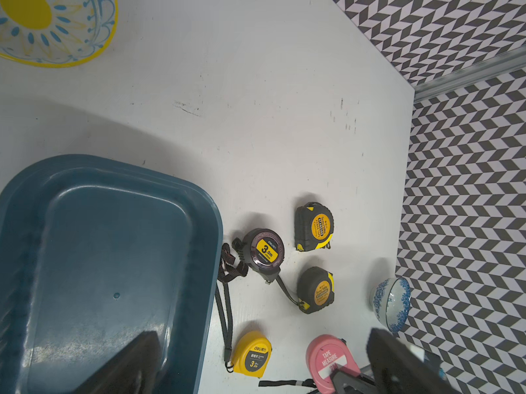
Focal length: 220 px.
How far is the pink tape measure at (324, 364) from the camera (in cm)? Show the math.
Actual size ~ 6.1 cm
Edges: (310, 373), (349, 351)
Size in pixels = sqrt((349 - 310)**2 + (373 - 351)**2) = 45 px
Depth = focal length * actual size / size in pixels = 220 * 6.1 / 45 = 29.8 cm
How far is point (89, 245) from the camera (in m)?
0.233
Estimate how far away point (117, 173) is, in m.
0.205
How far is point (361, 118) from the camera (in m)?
0.528
